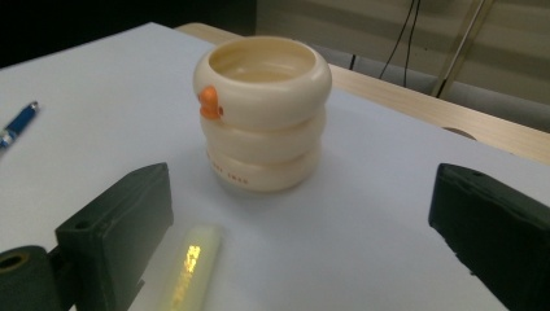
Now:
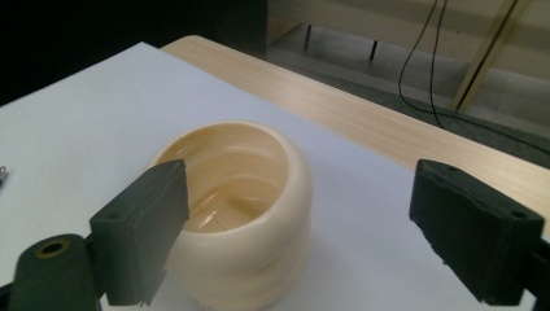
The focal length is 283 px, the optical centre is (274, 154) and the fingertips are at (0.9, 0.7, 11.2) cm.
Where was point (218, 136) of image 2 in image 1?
[250, 54]
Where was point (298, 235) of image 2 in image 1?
[319, 110]
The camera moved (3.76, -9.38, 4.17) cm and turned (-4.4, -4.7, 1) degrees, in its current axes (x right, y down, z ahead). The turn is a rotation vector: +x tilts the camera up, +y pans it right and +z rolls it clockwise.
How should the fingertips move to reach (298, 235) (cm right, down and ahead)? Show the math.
In image 1: (319, 110)
Lens distortion: small
Corrected for the turn = (319, 110) rotated by (4.4, 4.7, -1) degrees = (343, 85)
Parallax in y = 85 − 235 = -150 px
Pixels from centre = 85 − 154 = -69 px
Depth = (focal length × move down − pixels from centre × move ahead) / parallax = (283 × (-9.38) − (-69) × 4.17) / (-150) = (-2654.54 − (-287.73)) / (-150) = -2366.81 / (-150) = 15.8 cm
Right of the camera = (x − centre x) × depth / focal length = (298 − 274) × 15.8 / 283 = 1.3 cm
Down from the camera = (y − centre y) × depth / focal length = (235 − 154) × 15.8 / 283 = 4.5 cm
From the fingertips = (right, down, depth) − fingertips = (1.3, 4.5, 15.8) − (0.9, 0.7, 11.2) = (0.4, 3.8, 4.6) cm
Between the fingers? no
